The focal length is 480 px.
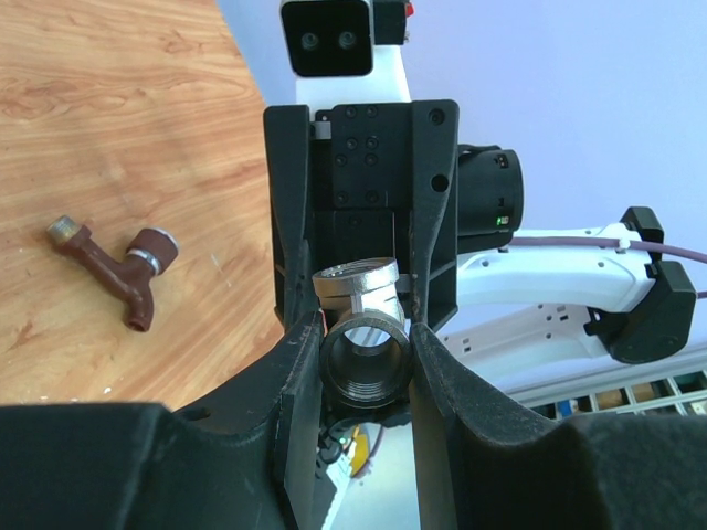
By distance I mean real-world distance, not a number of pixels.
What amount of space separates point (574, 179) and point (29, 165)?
696mm

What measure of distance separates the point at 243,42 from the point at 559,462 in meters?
0.89

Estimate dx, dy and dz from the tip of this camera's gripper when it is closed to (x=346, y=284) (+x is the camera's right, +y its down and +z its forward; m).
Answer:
(-0.006, -0.015, -0.016)

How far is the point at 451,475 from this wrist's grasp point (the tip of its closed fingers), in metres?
0.09

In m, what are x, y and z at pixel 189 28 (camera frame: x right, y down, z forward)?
(-0.216, -0.313, 0.635)

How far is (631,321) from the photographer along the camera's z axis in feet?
1.30

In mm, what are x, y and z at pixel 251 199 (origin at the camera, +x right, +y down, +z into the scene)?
(-133, -86, 631)

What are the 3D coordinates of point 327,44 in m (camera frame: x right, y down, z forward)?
(-0.012, -0.105, 0.227)

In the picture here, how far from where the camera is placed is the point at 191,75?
603 mm

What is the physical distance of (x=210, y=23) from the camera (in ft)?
2.25

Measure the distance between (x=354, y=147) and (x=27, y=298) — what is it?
0.879ft

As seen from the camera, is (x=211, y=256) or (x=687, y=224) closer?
(x=211, y=256)

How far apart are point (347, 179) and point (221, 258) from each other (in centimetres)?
34.0

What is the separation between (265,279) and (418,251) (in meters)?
0.43

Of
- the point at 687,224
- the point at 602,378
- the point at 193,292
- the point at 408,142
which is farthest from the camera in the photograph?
the point at 602,378

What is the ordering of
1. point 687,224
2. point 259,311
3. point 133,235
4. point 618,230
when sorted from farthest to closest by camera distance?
point 687,224 → point 259,311 → point 133,235 → point 618,230

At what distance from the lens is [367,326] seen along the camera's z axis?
4.90 inches

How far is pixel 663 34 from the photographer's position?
630 millimetres

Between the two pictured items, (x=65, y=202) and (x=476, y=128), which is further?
(x=476, y=128)

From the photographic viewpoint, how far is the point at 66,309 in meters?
0.36

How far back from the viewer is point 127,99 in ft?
1.62

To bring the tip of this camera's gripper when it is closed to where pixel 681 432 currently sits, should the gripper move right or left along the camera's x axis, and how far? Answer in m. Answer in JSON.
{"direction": "right", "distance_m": 0.019}

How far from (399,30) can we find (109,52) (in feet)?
1.30

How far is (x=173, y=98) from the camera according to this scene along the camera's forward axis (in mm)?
559

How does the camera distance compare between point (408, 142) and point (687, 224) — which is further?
point (687, 224)

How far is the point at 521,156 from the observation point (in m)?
0.74

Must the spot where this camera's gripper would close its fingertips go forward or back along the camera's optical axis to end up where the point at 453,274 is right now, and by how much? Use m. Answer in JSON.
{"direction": "forward", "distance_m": 0.085}
